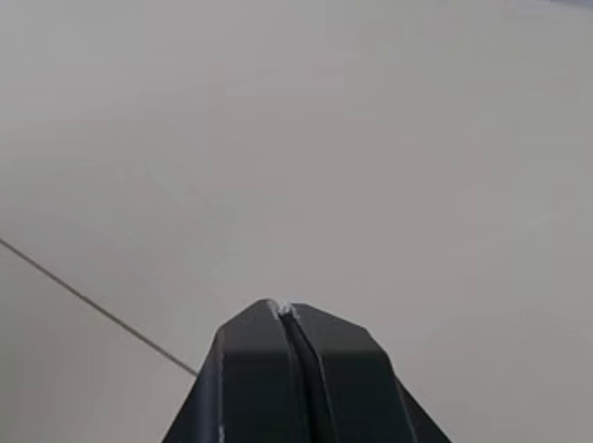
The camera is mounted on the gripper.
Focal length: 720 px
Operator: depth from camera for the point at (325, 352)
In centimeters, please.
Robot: 7.4 cm.
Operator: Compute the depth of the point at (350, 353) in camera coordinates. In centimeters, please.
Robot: 7.5 cm.
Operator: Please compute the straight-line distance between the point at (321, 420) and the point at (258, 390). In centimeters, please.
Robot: 0.7 cm.
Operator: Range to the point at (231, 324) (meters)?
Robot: 0.081 m.
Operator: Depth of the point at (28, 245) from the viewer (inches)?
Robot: 10.4 in.
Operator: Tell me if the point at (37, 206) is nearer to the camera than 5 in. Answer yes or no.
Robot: No.
